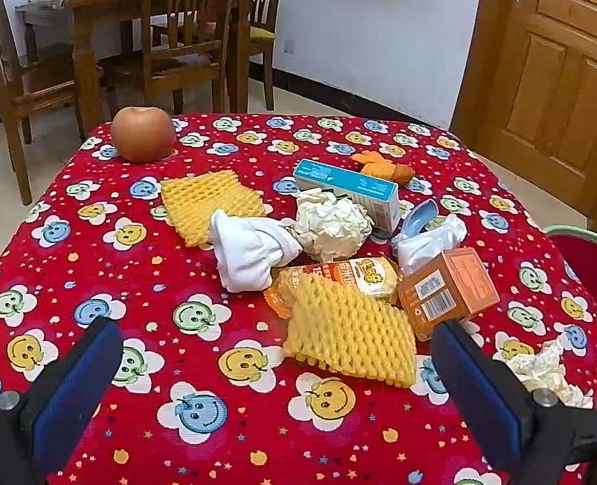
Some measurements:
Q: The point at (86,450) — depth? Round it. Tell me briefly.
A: Close to 0.15 m.
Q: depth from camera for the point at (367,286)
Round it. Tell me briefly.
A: Estimated at 0.25 m.
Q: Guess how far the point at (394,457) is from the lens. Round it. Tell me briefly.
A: Somewhere near 0.17 m.
